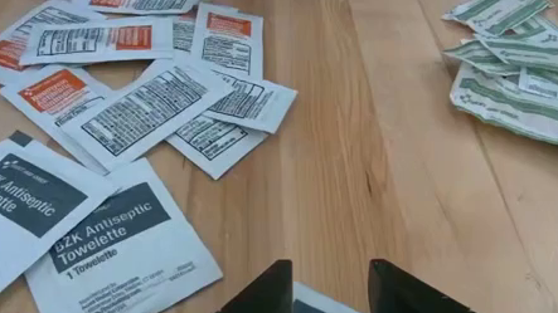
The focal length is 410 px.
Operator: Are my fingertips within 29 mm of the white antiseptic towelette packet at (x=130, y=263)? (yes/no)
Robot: No.
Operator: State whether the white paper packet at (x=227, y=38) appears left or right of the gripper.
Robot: Left.
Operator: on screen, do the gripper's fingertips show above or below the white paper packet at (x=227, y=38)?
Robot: Below.
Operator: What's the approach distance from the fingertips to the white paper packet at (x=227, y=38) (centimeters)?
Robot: 11.6 cm.
